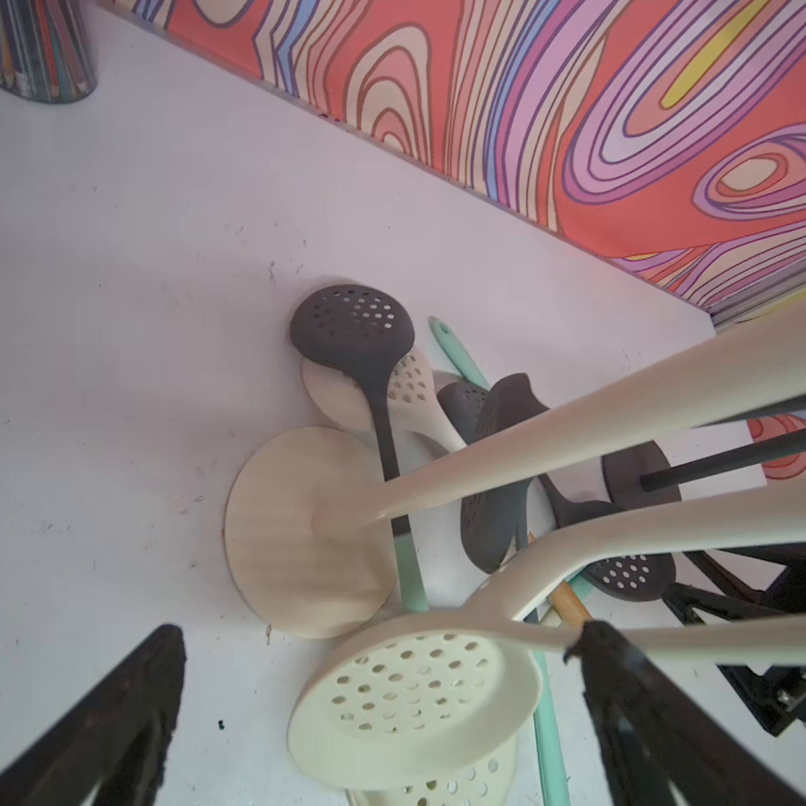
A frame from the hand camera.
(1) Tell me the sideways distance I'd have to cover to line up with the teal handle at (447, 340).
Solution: Right by 2.7in
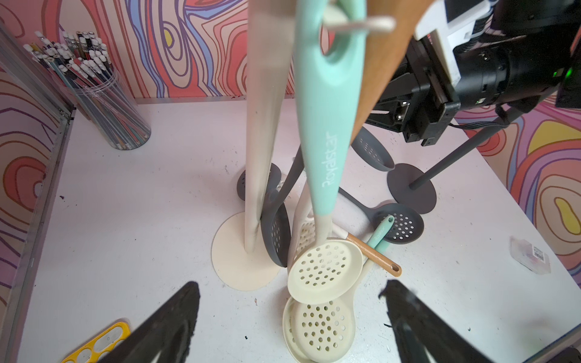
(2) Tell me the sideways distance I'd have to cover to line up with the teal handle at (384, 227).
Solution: Right by 7.7in
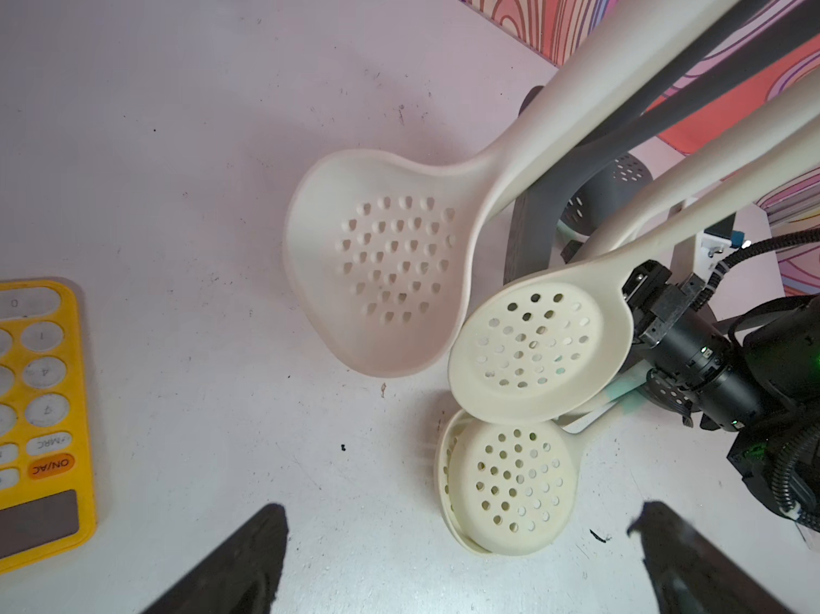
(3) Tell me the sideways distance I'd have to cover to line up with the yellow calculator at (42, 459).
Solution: Left by 8.5in
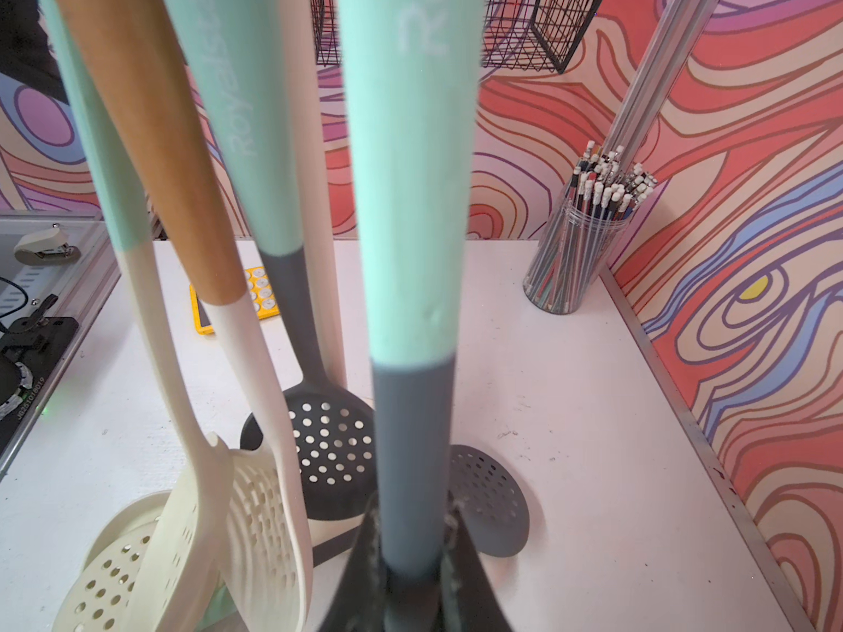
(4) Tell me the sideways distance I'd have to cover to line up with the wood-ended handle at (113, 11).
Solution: Left by 2.4in
